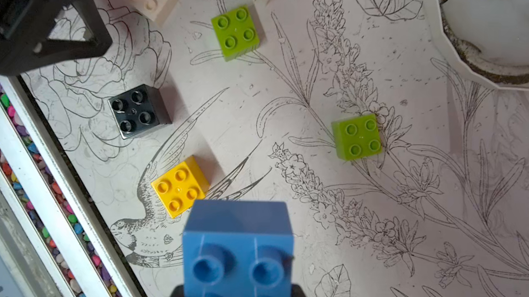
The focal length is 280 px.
grip width for the lime brick at (357, 134) (centimetres) ... 3.6
the square yellow brick at (180, 187) → the lime brick at (357, 134) length (centimetres) ... 14.9
